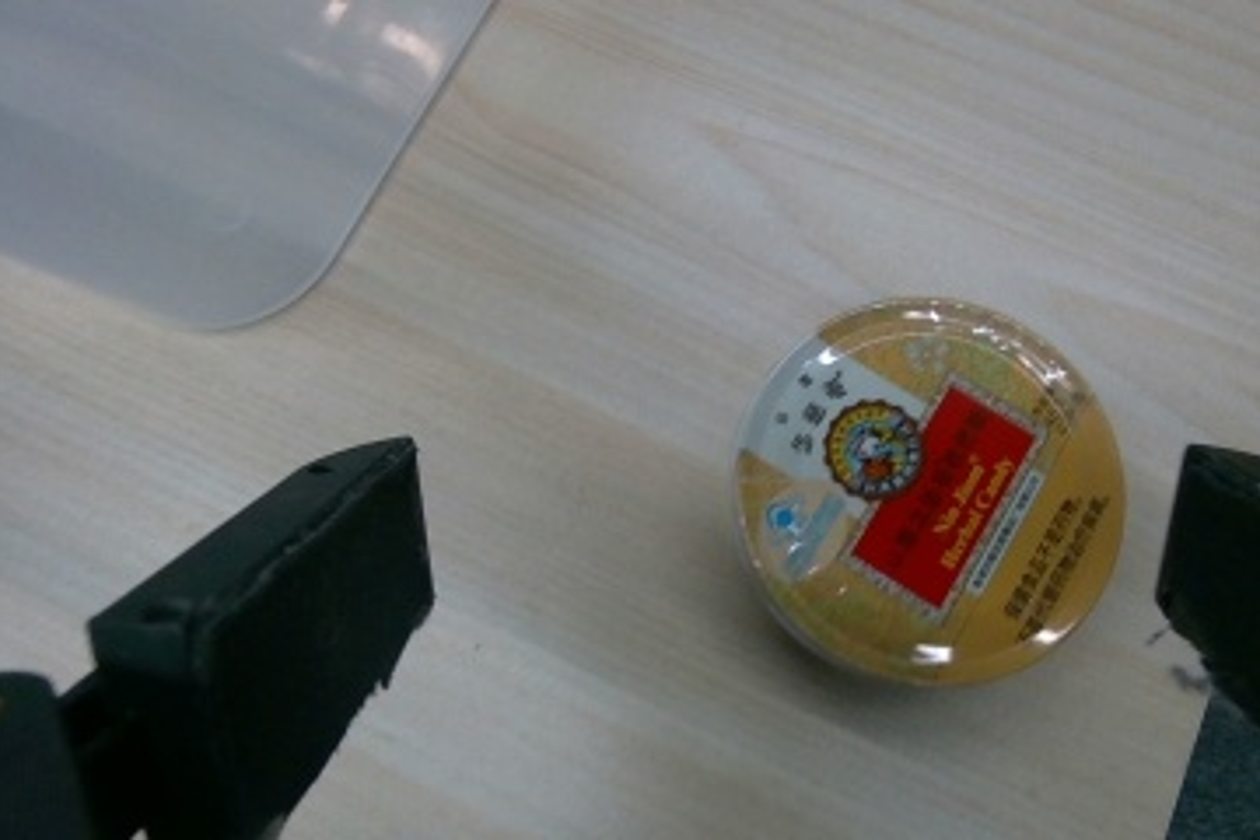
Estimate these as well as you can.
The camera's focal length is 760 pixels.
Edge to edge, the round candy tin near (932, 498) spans 2.7 inches.
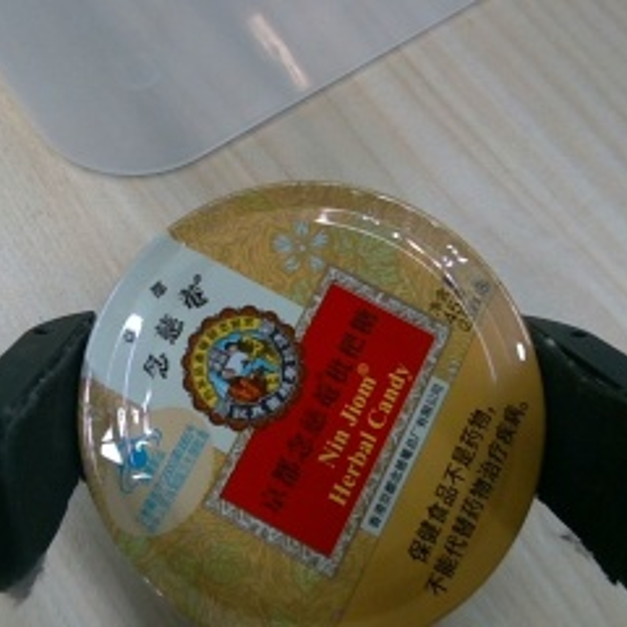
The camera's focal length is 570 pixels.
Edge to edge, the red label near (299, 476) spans 0.5 inches.
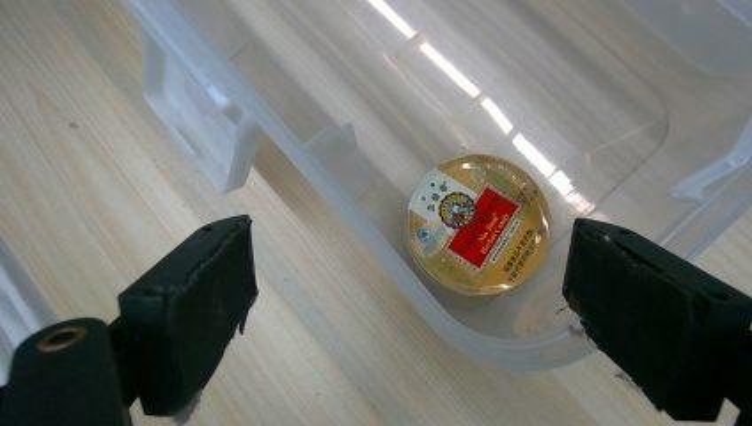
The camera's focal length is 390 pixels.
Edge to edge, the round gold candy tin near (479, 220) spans 2.7 inches.
